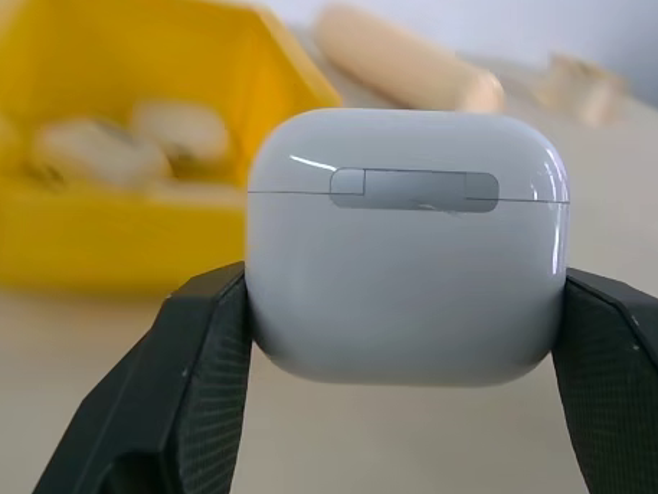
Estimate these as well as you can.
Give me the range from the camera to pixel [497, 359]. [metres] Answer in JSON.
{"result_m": 0.087}
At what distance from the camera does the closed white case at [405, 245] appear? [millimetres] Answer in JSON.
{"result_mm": 84}
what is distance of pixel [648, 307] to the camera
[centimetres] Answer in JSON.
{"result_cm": 7.5}
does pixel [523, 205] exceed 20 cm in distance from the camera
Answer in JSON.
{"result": false}
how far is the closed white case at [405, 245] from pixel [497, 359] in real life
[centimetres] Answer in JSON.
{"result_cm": 2.3}
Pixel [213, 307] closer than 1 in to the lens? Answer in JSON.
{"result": false}
